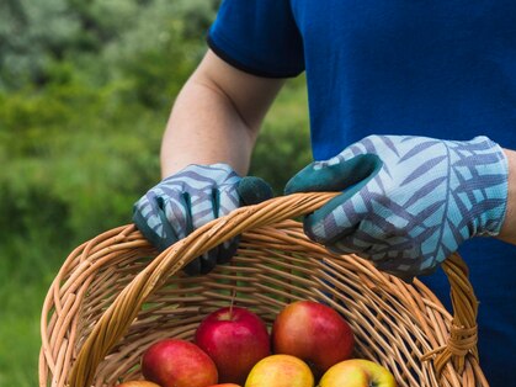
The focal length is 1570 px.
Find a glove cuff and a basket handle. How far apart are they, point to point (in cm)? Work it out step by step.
Glove cuff: at (482, 184), depth ≈ 124.1 cm
Basket handle: at (208, 240), depth ≈ 128.4 cm
Offset in the image plane ≈ 22.2 cm
Depth offset = 128.4 − 124.1 = 4.3 cm
Straight-line distance = √(offset in the image plane² + depth offset²) = √(22.2² + 4.3²) = 22.6 cm
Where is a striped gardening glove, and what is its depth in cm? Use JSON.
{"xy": [407, 200], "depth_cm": 122.3}
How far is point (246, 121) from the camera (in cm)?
167.8
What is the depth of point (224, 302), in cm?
155.3
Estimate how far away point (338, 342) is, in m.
1.502
